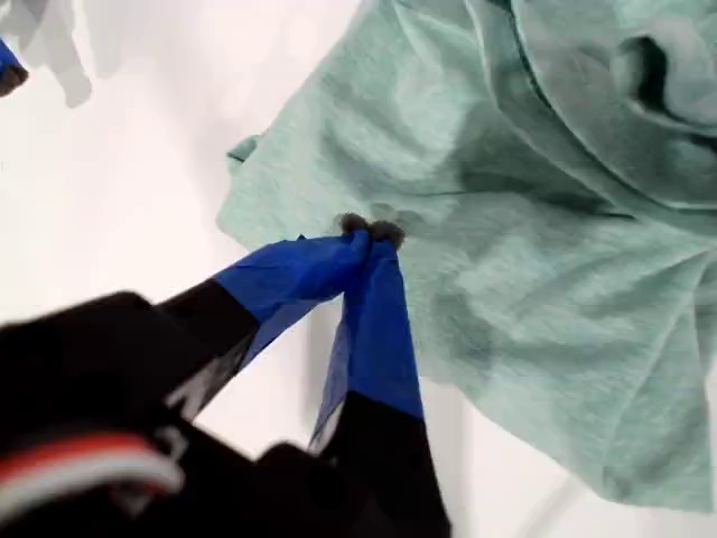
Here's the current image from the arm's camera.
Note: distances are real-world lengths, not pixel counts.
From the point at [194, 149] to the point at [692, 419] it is 0.250 metres.
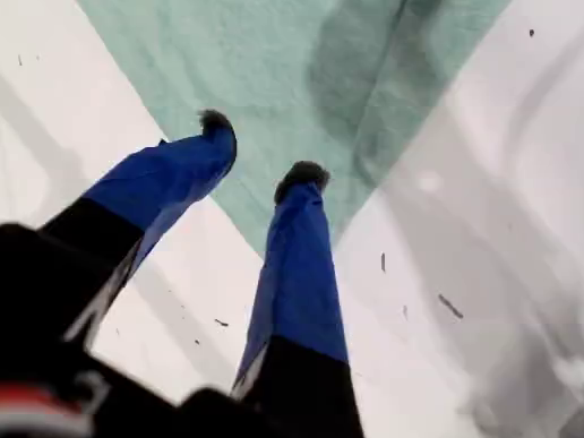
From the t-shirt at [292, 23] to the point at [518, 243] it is 0.159 metres.
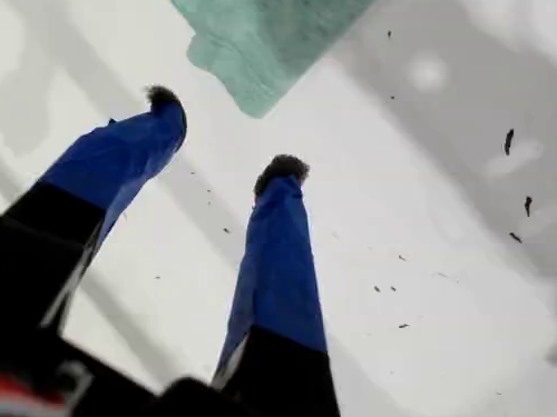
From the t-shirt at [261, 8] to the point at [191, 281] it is 0.193 metres.
